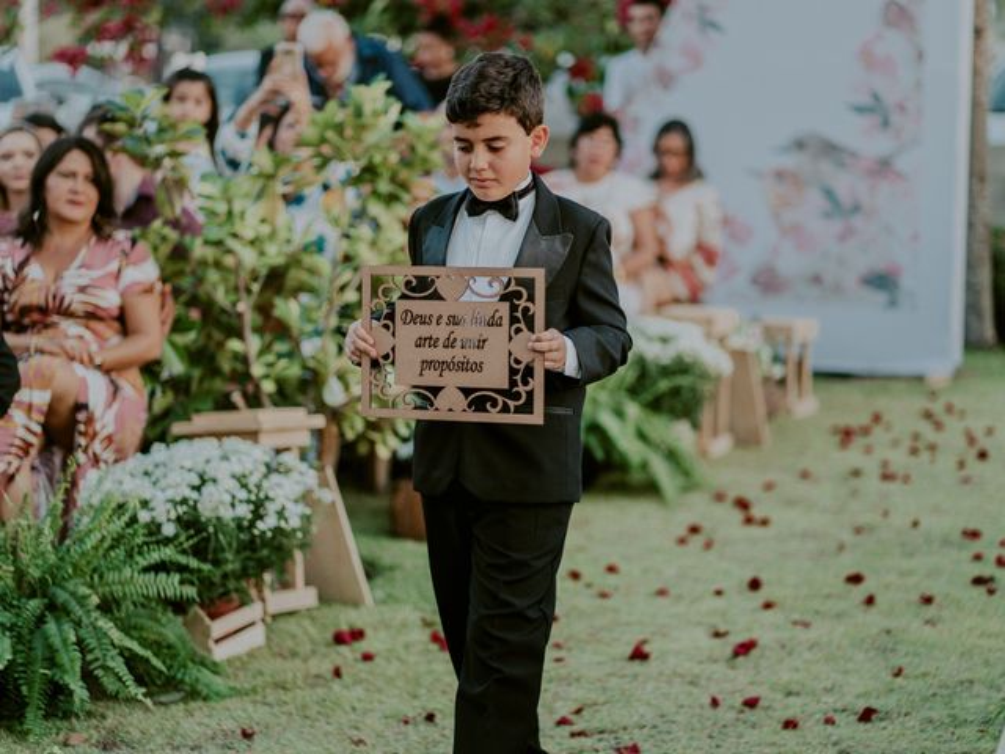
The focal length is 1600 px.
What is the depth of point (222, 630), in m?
4.809
